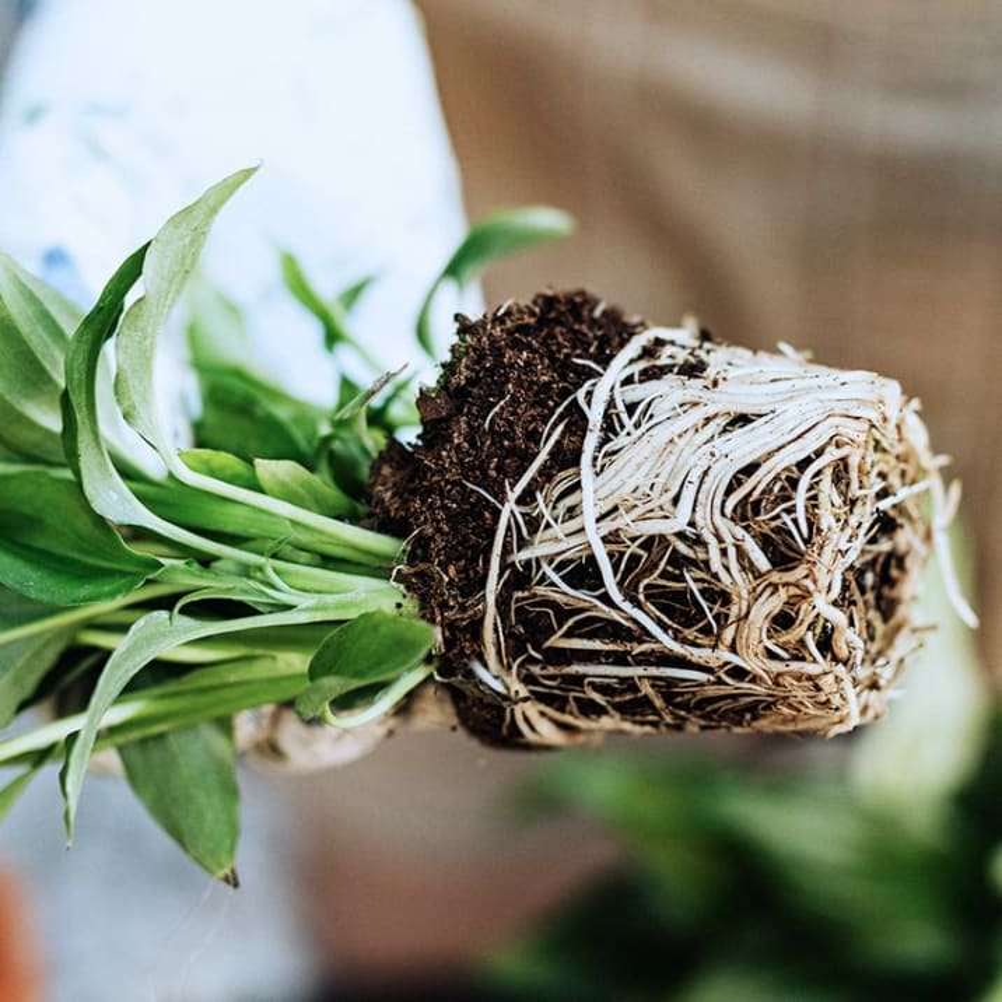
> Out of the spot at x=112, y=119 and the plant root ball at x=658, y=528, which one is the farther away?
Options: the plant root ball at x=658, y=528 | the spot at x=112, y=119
the spot at x=112, y=119
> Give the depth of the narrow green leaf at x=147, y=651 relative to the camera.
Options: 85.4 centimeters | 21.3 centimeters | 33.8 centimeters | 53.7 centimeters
33.8 centimeters
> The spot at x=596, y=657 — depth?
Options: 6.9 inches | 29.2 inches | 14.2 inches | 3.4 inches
14.2 inches
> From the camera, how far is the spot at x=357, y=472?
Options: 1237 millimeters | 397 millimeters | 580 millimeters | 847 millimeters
397 millimeters
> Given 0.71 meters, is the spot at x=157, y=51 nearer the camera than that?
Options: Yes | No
Yes
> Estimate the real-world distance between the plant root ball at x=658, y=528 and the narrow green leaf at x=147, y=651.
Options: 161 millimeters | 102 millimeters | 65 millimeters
102 millimeters
